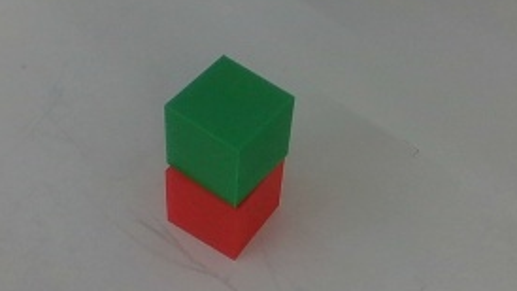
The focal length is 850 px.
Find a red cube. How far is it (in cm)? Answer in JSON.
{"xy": [223, 225], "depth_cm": 49.8}
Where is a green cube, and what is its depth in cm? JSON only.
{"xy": [229, 118], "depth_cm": 44.2}
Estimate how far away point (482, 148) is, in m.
0.601
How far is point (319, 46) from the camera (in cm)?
64.7
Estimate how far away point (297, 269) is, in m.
0.524
